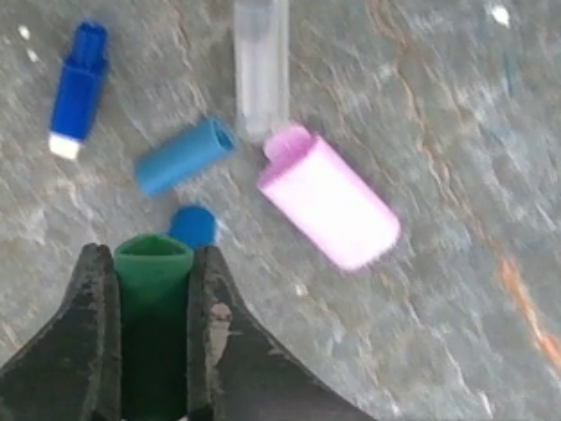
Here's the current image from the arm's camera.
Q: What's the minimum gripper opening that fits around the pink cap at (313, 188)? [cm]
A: 2.2 cm
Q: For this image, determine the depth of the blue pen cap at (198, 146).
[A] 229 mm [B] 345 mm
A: [A]
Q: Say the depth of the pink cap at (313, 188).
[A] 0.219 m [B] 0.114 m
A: [A]
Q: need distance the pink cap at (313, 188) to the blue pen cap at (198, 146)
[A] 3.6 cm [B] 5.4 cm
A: [A]
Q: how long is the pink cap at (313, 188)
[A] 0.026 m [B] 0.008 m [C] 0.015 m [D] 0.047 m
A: [D]
